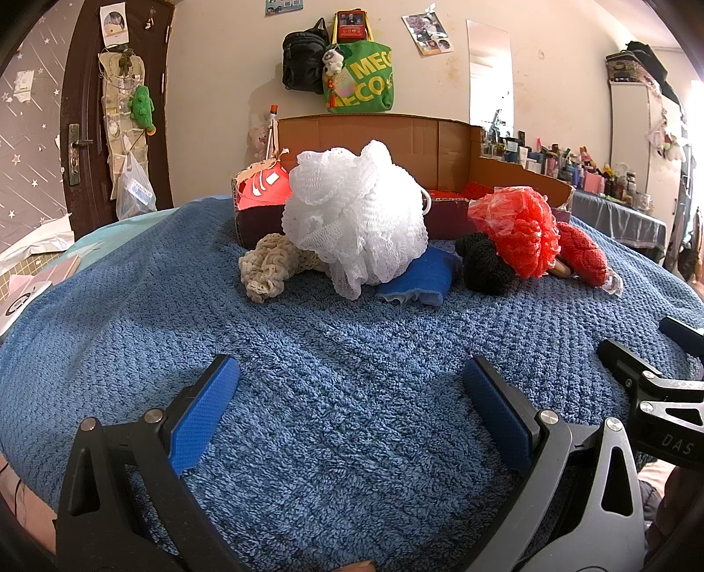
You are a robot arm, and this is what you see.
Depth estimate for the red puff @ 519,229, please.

About 14 cm.

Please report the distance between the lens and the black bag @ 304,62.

About 90 cm.

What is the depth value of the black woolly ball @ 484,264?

About 15 cm.

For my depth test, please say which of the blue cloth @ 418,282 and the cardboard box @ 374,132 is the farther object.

The cardboard box.

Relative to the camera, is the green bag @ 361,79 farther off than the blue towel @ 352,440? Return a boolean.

True

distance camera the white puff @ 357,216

About 12 cm.

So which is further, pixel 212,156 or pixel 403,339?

Pixel 212,156.

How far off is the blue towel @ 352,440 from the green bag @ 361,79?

About 130 cm.

